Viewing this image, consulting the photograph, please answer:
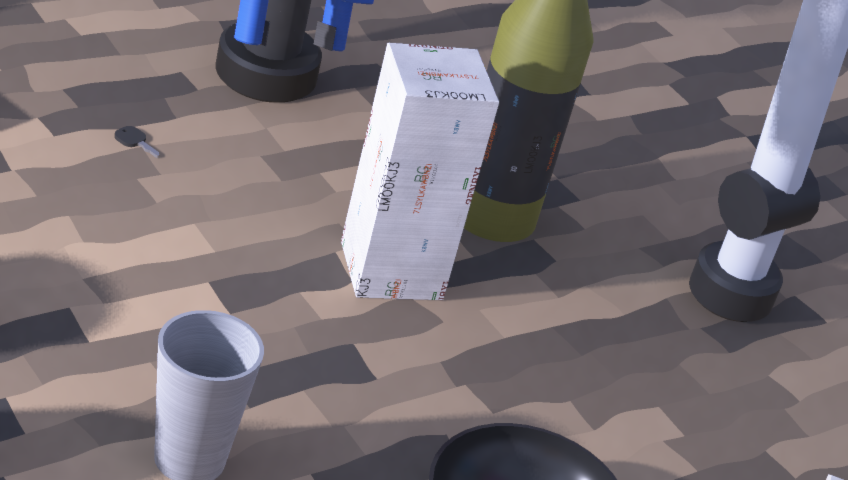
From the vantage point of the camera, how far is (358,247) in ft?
4.647

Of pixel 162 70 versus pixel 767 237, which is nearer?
pixel 767 237

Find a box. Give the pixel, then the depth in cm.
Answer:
[417,171], 135.1 cm

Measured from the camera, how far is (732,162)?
1.699 meters

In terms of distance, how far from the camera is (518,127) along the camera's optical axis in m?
1.450

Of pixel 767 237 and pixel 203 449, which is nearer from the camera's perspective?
pixel 203 449

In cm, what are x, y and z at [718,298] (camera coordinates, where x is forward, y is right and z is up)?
(148.8, 24.2, -4.8)

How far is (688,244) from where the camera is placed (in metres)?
1.575

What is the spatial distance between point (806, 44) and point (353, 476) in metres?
0.475

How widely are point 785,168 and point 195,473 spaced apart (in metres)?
0.532

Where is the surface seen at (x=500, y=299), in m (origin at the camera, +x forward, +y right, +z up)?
(1.456, 0.062, -0.048)

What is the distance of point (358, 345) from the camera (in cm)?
137.2

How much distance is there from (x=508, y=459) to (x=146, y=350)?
10.82 inches

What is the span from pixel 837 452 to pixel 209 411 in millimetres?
511

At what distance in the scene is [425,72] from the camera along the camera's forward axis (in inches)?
52.57

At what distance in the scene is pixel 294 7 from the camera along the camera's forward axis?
1575mm

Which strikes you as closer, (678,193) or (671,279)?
(671,279)

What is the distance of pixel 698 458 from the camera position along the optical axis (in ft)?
4.438
